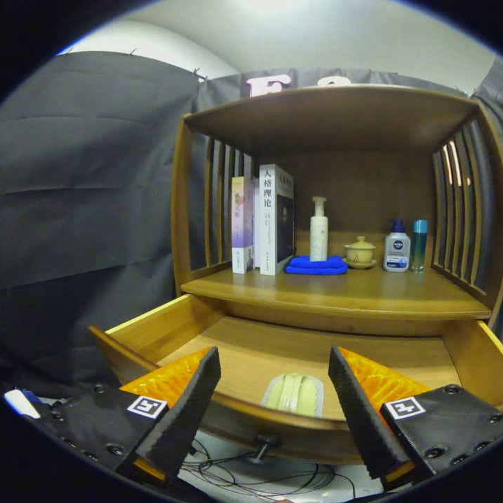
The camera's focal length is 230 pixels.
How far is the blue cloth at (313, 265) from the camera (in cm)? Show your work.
True size ≈ 13.0 cm
Edge pixels: (287, 265), (346, 265)
Apparent size = 346 − 287 = 59 px
Distance = focal length × true size ÷ apparent size = 230 × 13.0 ÷ 59 = 50.7 cm
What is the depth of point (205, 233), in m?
0.472
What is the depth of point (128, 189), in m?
0.779
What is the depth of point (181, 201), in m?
0.377
